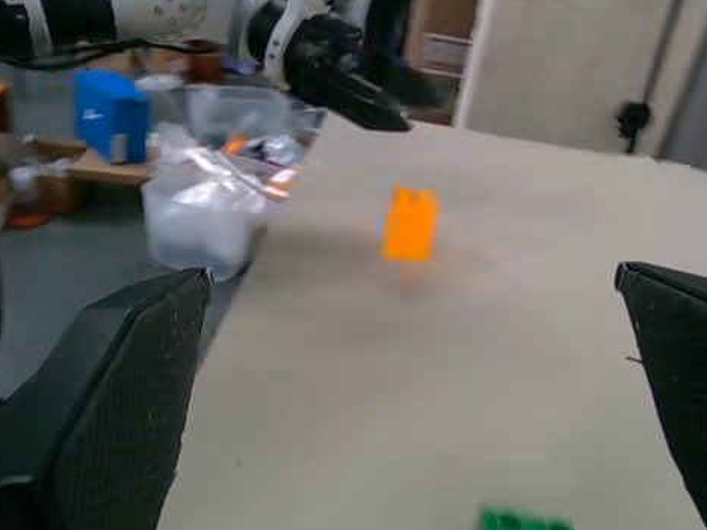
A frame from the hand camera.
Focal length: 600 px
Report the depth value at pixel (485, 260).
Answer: 41.2 centimeters
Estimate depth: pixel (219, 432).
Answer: 25.4 centimeters
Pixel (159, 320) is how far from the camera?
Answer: 8.2 centimeters
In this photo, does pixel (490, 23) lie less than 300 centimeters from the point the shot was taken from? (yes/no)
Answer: Yes
